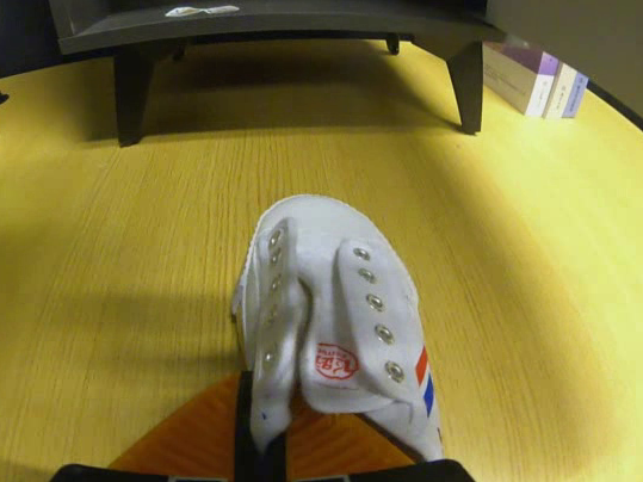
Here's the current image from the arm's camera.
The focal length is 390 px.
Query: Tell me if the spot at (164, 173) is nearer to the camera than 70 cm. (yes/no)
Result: Yes.
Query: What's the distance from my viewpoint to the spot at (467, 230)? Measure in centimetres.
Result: 25.6 cm.
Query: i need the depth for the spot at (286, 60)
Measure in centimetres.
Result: 42.7 cm.
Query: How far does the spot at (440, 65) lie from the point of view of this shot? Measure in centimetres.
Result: 45.4 cm.
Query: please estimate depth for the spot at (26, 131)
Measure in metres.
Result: 0.316 m.
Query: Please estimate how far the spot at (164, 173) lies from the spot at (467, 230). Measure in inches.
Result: 8.9 in.
